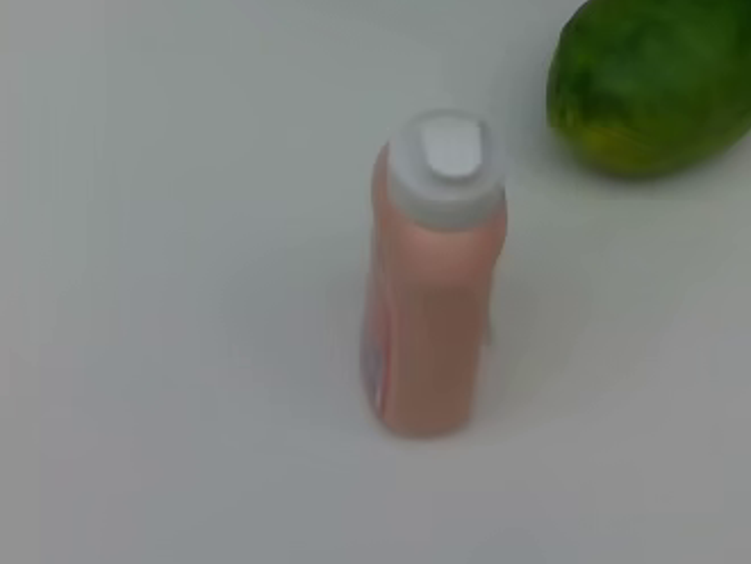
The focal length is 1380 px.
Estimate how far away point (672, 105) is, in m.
0.412
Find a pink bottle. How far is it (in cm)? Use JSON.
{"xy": [440, 219], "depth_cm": 31.9}
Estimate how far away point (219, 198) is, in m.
0.452
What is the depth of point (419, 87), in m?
0.481
